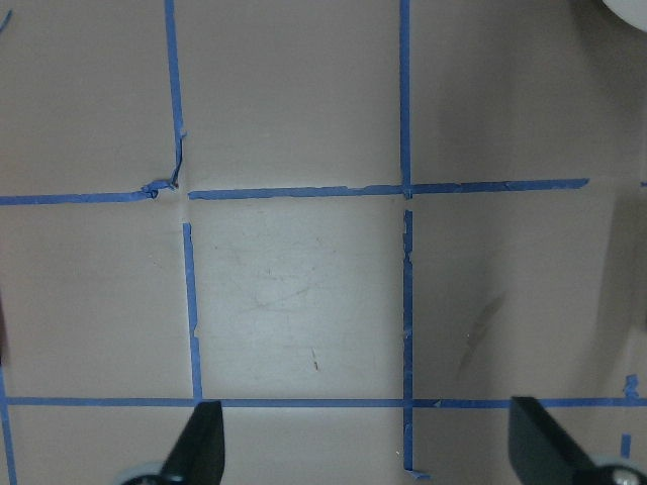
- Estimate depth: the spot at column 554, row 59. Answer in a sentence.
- From the viewpoint of this photo, the spot at column 554, row 59 is 18.3 in away.
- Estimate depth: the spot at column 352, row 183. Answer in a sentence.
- From the viewpoint of this photo, the spot at column 352, row 183 is 19.6 in away.
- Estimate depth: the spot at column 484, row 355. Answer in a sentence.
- From the viewpoint of this photo, the spot at column 484, row 355 is 20.3 in away.
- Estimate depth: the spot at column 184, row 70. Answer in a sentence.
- From the viewpoint of this photo, the spot at column 184, row 70 is 19.3 in away.
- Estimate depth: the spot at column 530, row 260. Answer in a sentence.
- From the viewpoint of this photo, the spot at column 530, row 260 is 19.5 in away.
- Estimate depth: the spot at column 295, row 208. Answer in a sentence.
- From the viewpoint of this photo, the spot at column 295, row 208 is 19.9 in away.
